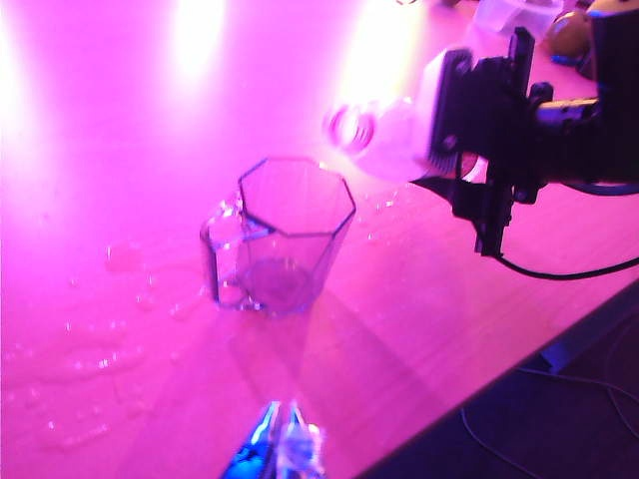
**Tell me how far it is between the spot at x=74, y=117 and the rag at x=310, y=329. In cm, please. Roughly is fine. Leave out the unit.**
Not in the image.

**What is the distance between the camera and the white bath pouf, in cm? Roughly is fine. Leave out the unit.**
White bath pouf not found.

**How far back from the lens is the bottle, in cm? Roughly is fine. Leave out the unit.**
31

